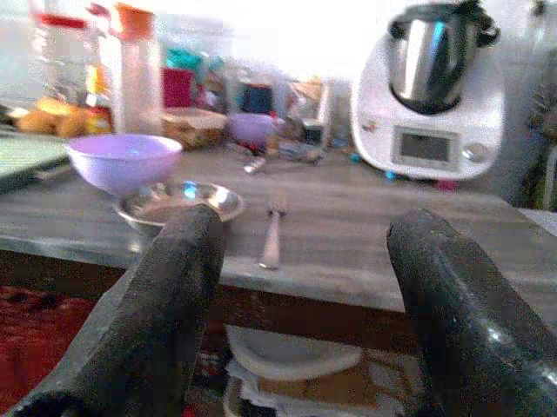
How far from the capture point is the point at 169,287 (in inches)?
2.52

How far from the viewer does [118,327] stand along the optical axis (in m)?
0.06

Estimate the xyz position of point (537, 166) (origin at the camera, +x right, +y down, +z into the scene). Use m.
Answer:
(0.612, -0.089, 0.823)

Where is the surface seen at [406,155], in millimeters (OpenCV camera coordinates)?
(240, -92, 661)

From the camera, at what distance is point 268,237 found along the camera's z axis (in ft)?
1.28

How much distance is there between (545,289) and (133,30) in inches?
26.00

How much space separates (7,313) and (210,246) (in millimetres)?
662

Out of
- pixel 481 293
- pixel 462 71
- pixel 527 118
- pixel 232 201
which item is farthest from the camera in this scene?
pixel 527 118

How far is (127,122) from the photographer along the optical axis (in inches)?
23.91

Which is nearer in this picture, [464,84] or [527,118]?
[464,84]

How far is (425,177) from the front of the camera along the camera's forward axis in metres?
0.65

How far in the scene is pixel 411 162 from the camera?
0.66 metres

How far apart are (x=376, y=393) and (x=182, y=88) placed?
80.7 cm

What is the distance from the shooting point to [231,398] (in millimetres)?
710

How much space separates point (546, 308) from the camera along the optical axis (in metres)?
0.31

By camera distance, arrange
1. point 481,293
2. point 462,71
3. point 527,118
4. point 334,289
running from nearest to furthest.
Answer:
point 481,293, point 334,289, point 462,71, point 527,118

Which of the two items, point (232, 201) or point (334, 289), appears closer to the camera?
point (334, 289)

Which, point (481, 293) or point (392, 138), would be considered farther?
point (392, 138)

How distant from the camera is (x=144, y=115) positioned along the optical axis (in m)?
0.62

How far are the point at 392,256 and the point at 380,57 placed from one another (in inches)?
27.23

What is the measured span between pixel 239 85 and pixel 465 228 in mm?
648

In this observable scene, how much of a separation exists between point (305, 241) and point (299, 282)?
0.08m

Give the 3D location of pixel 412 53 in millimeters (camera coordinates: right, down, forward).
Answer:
(249, -281, 647)
